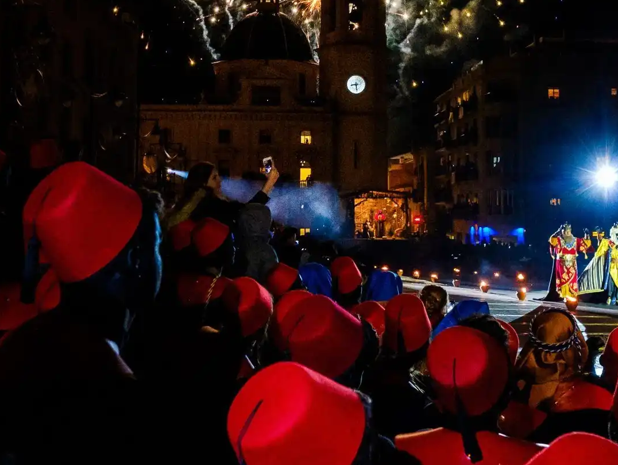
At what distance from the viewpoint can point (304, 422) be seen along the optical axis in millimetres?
2002

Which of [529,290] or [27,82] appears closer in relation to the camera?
[27,82]

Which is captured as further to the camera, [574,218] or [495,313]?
[574,218]

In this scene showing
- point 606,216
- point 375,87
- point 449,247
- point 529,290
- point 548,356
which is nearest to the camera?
point 548,356

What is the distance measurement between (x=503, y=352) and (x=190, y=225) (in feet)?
10.3

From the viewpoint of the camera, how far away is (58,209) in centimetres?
253

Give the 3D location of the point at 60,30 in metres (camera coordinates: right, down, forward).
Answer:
(-8.87, -7.29, 24.32)

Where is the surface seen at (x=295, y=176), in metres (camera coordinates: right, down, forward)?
(-1.17, -5.08, 60.22)

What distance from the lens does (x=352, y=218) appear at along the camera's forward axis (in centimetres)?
5765

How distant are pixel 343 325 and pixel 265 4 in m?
69.0

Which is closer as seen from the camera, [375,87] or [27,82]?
[27,82]

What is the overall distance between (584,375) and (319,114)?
57.7 m

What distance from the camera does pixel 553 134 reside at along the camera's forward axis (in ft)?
172

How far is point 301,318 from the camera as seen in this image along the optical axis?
4114 millimetres

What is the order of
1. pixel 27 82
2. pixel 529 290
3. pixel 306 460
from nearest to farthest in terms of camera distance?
pixel 306 460 < pixel 27 82 < pixel 529 290

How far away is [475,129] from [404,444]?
5683 centimetres

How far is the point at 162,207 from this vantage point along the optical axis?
11.8 ft

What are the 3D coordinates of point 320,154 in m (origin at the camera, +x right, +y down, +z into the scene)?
(1.07, -7.16, 60.79)

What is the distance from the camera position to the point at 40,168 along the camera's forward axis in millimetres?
5692

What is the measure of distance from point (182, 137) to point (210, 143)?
8.81 feet

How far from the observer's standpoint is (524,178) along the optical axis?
5244 cm

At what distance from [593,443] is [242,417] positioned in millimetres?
1055

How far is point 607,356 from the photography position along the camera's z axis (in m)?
4.64
